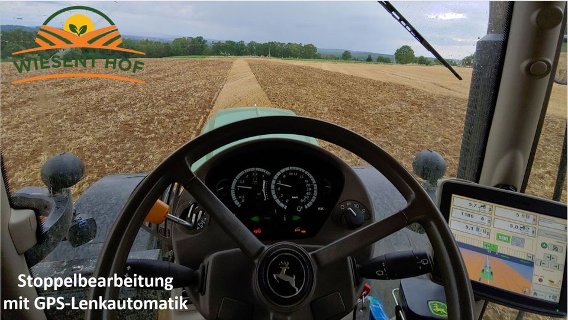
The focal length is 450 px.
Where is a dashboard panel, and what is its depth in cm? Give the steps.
Pixel: (277, 187)
Endpoints: (206, 175), (338, 198)
Apparent span = √((338 − 206)² + (198 − 175)²) = 134 px
Real span ≈ 19.2 cm
Distance from the camera = focal length × real span / apparent span = 450 × 19.2 / 134 = 64.5 cm
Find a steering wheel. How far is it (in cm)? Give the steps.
Pixel: (279, 249)
Endpoints: (125, 207), (448, 228)
Apparent span = √((448 − 125)² + (228 − 207)²) = 324 px
Real span ≈ 37.0 cm
Distance from the camera = focal length × real span / apparent span = 450 × 37.0 / 324 = 51.4 cm
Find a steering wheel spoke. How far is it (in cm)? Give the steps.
Pixel: (220, 214)
Endpoints: (179, 168), (260, 255)
Apparent span = √((260 − 179)² + (255 − 168)²) = 119 px
Real span ≈ 13.8 cm
Distance from the camera = focal length × real span / apparent span = 450 × 13.8 / 119 = 52.2 cm
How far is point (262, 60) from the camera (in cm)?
71.7
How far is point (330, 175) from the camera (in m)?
0.65
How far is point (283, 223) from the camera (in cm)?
64.1
